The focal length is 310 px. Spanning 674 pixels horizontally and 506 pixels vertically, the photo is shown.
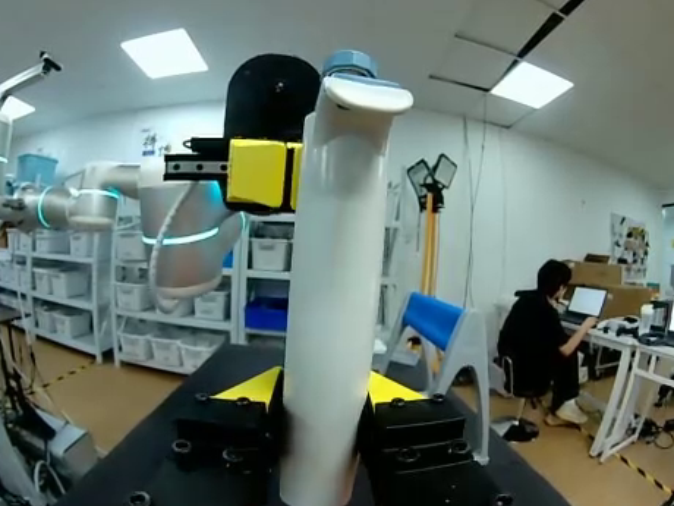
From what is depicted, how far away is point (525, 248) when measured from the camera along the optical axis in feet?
9.431

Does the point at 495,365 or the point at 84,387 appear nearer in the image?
the point at 84,387

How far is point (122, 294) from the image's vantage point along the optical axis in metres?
2.107

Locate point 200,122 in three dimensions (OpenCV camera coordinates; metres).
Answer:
(-1.370, -1.331, 2.717)

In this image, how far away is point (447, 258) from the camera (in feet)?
9.151

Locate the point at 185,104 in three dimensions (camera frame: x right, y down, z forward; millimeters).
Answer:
(-1578, -1575, 2713)

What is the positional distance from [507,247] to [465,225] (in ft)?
1.861

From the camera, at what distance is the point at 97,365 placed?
6.518ft

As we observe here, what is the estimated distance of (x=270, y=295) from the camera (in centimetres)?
272.2

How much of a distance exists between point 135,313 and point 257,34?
237.6 cm

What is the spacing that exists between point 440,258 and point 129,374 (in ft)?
9.704

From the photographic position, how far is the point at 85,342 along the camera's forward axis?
215.3 cm

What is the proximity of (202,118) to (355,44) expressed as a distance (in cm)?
170.4

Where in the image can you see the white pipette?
[327,298]

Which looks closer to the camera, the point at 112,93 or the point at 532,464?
the point at 532,464

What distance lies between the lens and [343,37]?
72.46 inches

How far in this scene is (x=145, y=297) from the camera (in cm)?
222.3

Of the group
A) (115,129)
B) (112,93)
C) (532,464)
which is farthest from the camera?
(115,129)
